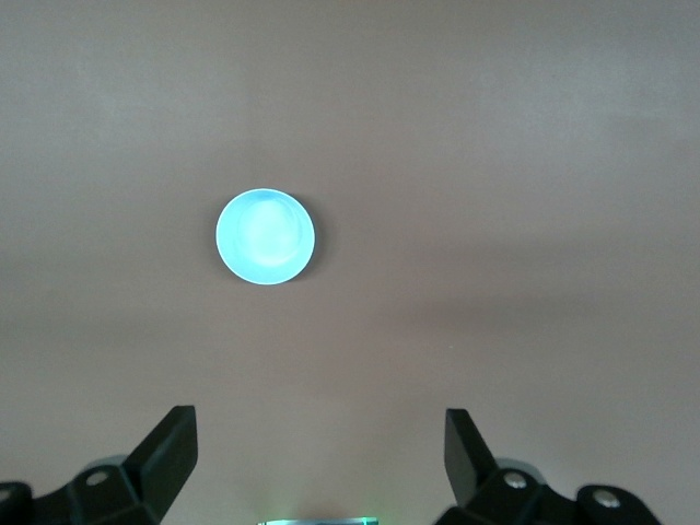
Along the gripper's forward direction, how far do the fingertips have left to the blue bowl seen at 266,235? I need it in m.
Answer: 0.40 metres.
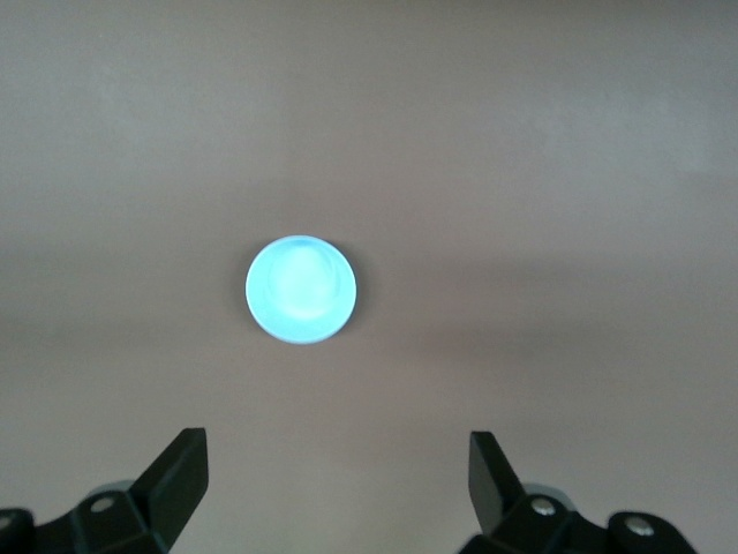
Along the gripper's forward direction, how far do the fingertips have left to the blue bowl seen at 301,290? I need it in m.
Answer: 0.37 metres.
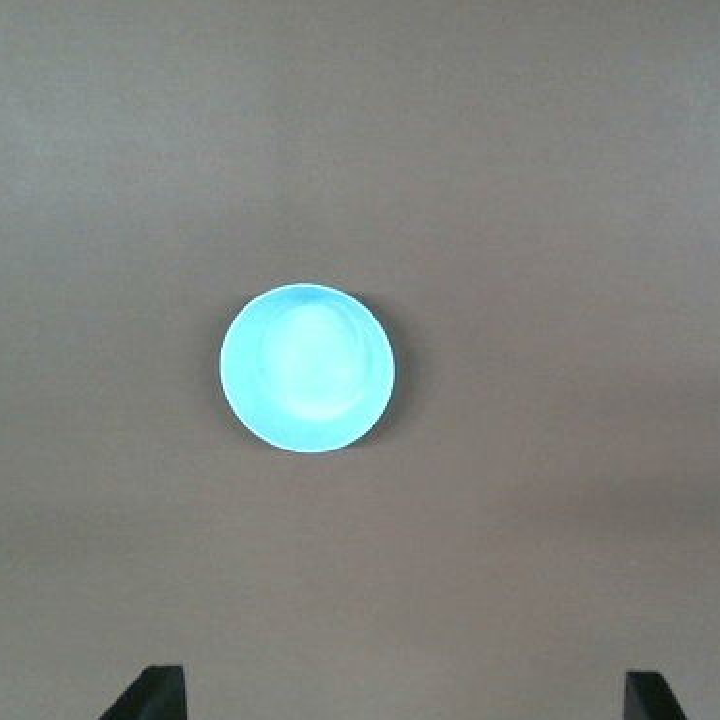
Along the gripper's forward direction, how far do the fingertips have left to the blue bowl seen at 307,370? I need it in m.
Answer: 0.40 metres.
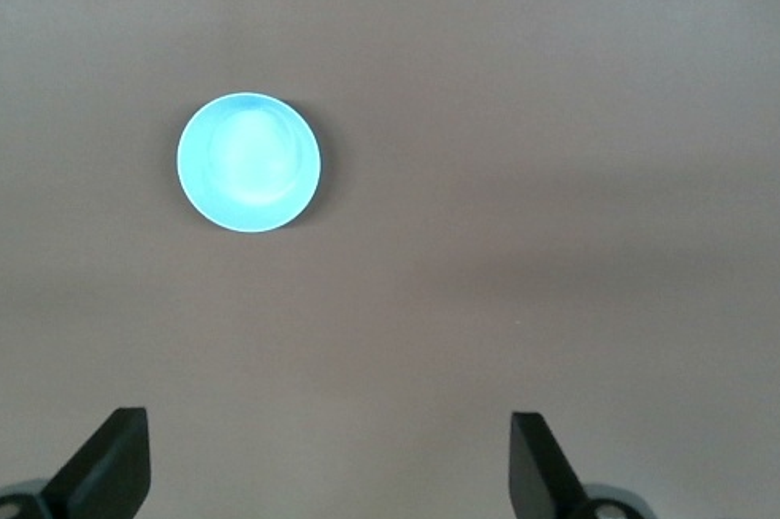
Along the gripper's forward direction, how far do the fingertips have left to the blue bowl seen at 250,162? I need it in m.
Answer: 0.40 metres.
